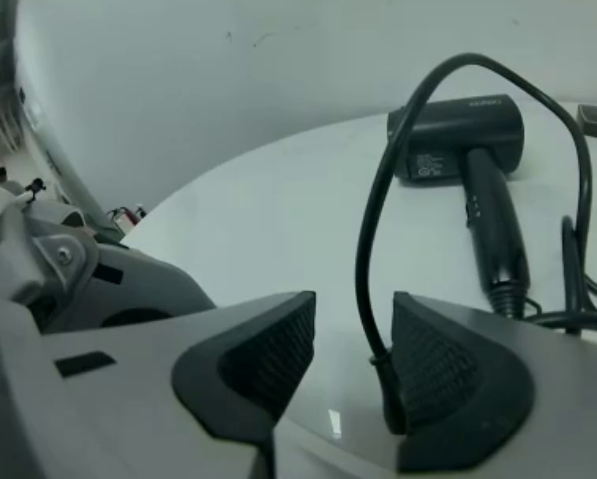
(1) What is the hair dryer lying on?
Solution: The hair dryer is lying on a white table with a curved edge.
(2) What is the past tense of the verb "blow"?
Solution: Blew
(3) How far away from the viewer does point (433,135) sit?
Solution: roughly 153 millimeters
(4) Estimate the distance from the camera to the black hair dryer near (457,138).
Solution: roughly 145 millimeters
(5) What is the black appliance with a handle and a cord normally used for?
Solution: Drying hair
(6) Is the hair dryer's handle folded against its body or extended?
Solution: The handle is extended away from the body.
(7) depth check: point (338,365) vs point (398,92), which is farther
Solution: point (398,92)
(8) Tell me which of point (433,0) and point (176,84) sits nearer to the lens.
Solution: point (433,0)
